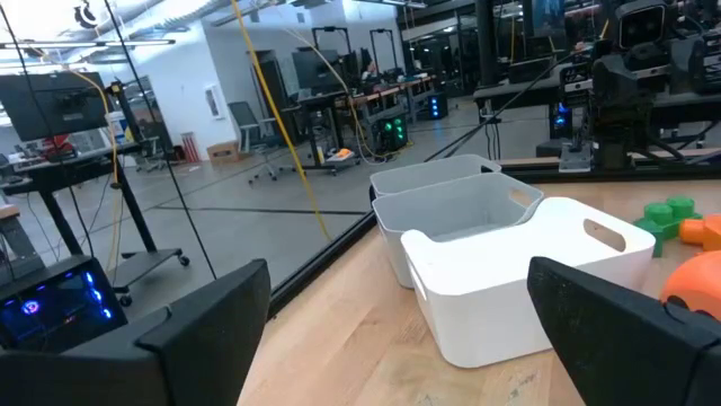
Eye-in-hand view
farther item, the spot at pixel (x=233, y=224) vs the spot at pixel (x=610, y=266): the spot at pixel (x=233, y=224)
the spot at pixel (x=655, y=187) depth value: 0.56 metres
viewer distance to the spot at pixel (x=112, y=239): 3.32 metres
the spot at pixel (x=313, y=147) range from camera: 4.74 metres
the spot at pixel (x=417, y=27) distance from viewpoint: 4.58 metres
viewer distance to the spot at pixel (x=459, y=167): 0.66 metres
